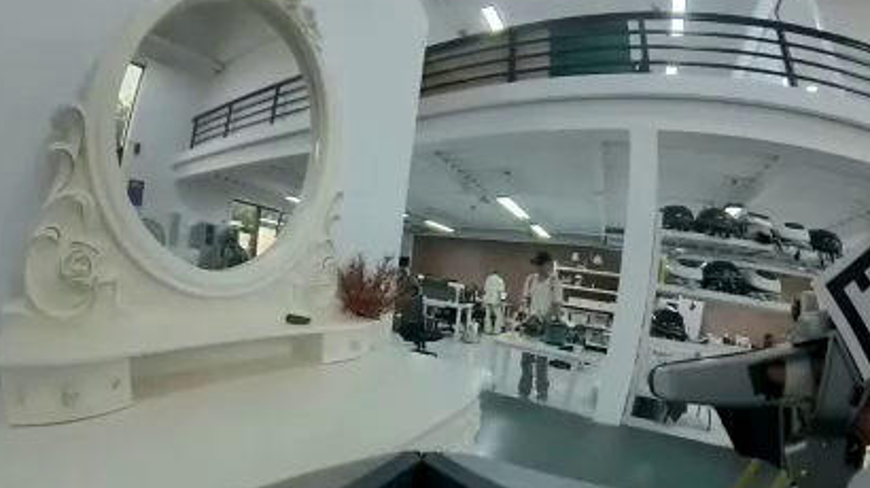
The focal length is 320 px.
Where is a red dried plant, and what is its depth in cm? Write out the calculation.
Location: (366, 291)
Edge pixels: (338, 286), (397, 286)
Span in pixels = 397 - 338 = 59 px
True span ≈ 16.2 cm
Depth = focal length × true span / span in pixels = 320 × 16.2 / 59 = 87.9 cm
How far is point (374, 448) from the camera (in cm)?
39.4
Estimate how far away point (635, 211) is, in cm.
207.2
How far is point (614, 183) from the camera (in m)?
3.35
